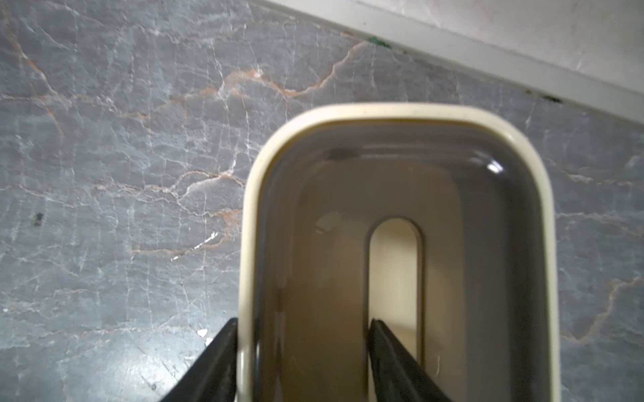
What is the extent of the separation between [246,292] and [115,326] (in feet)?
0.429

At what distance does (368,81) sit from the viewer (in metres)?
0.155

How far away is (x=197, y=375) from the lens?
0.198 ft

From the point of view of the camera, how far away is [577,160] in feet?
0.517

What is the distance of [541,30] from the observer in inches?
5.96

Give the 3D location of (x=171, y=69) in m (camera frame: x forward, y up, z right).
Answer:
(0.152, 0.083, -0.093)

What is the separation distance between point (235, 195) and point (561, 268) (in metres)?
0.229

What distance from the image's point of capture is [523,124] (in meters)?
0.157

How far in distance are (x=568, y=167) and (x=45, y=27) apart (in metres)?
0.369

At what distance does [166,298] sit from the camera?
149mm

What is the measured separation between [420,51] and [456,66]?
2.8 centimetres

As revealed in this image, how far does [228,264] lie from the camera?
15.0cm

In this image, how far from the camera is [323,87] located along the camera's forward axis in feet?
0.505

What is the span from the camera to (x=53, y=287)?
148mm

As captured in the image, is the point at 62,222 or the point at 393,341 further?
the point at 62,222

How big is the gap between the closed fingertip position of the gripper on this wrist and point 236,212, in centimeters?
8.7

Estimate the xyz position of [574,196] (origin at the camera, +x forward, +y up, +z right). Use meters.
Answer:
(0.157, 0.003, 0.184)

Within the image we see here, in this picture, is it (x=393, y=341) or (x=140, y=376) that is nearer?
(x=393, y=341)

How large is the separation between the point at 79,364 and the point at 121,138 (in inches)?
5.57

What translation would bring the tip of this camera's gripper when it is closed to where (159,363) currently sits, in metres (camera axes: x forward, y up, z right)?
(0.053, -0.049, -0.100)

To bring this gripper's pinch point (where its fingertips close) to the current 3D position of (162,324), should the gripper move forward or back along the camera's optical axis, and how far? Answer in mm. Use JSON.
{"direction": "forward", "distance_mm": 54}

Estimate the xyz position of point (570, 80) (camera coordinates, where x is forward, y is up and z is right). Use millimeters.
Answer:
(164, 82, 188)

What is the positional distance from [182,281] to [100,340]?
2.53 inches

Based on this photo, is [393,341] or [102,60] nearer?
[393,341]

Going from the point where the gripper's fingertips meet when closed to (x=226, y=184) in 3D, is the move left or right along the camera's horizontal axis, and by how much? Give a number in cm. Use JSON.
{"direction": "left", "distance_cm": 5.7}
